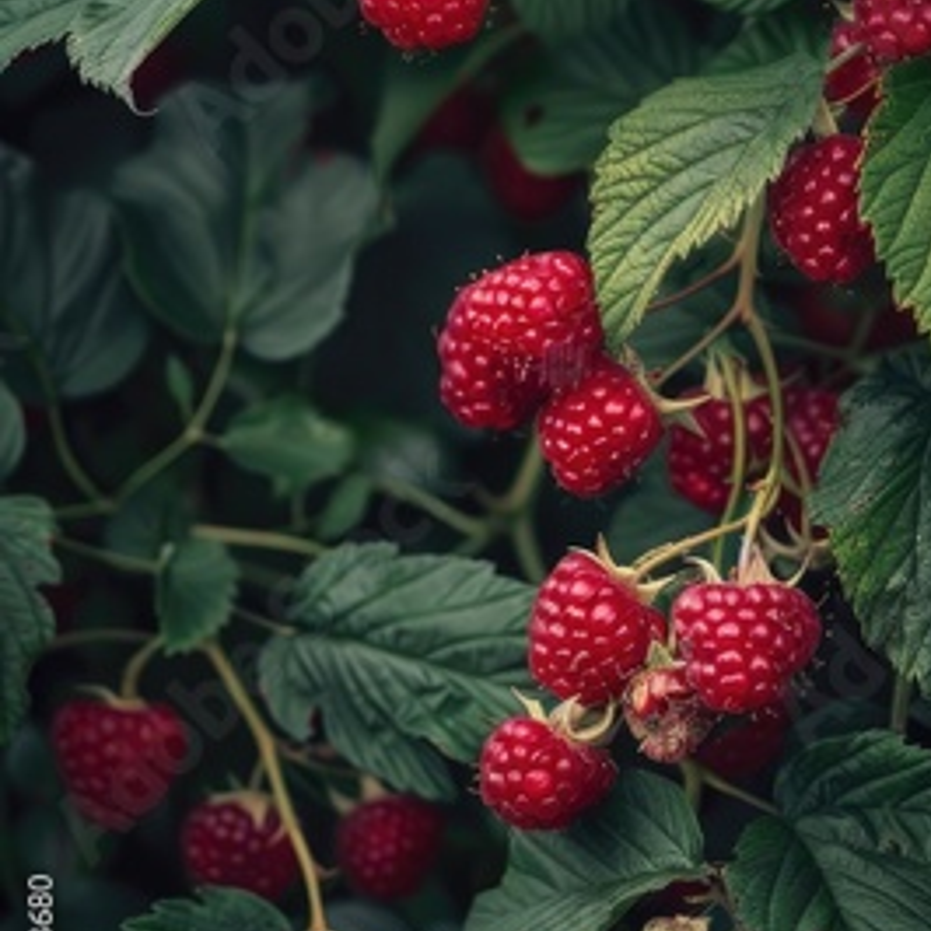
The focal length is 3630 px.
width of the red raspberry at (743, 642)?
roughly 1.7 centimetres

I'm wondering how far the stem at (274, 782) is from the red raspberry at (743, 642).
roughly 10.6 centimetres

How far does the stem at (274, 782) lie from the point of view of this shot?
roughly 52.9 centimetres

